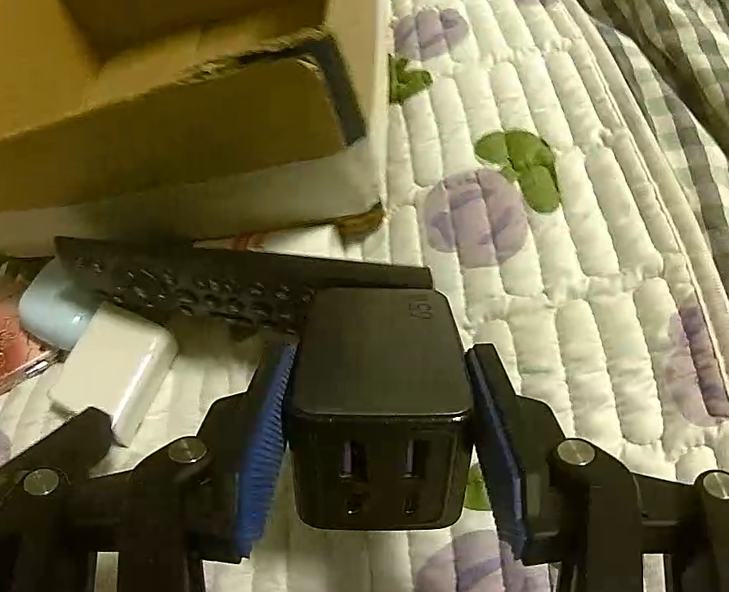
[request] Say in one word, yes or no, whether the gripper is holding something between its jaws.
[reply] Yes
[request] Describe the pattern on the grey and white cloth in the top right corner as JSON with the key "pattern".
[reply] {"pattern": "checked"}
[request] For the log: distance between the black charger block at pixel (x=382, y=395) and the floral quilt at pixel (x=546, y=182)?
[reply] 13.5cm.
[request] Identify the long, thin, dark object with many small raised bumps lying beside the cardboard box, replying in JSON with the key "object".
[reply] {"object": "remote control"}
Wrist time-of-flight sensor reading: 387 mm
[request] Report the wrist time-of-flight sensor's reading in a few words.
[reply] 387 mm
